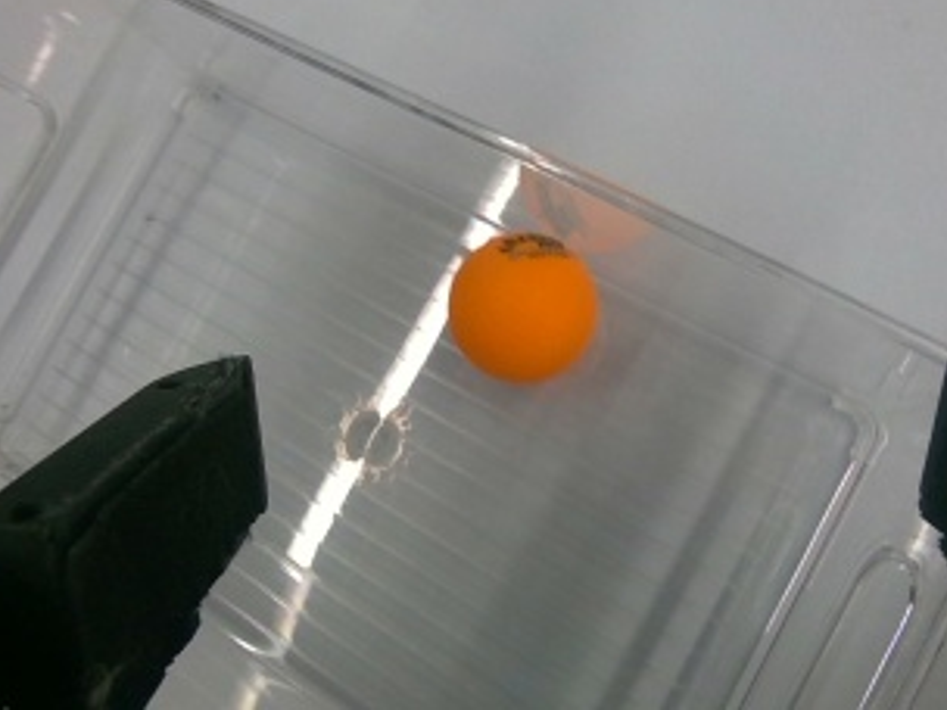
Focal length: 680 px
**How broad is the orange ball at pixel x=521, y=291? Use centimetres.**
I'd put it at 3.8 cm.

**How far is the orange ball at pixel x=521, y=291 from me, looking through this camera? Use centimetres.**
The camera is 16.9 cm from the orange ball at pixel x=521, y=291.

